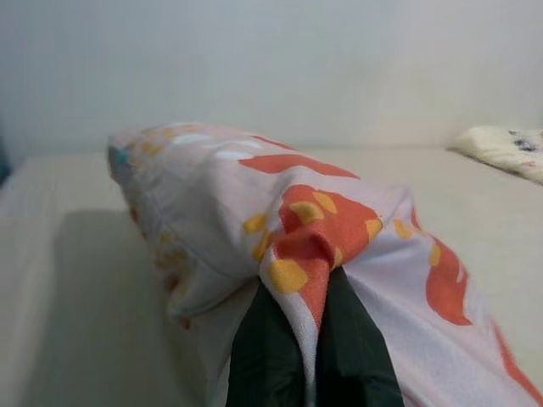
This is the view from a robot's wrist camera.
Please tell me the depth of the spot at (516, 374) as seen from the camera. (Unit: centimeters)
I'd estimate 13.8 cm.
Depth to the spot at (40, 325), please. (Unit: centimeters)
Roughly 36.7 cm.
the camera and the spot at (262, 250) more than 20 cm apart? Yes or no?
No
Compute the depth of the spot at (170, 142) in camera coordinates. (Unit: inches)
Estimated at 11.4 in.
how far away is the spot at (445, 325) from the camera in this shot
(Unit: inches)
I'd estimate 5.4 in.
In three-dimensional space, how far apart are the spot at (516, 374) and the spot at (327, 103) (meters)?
About 0.843 m.
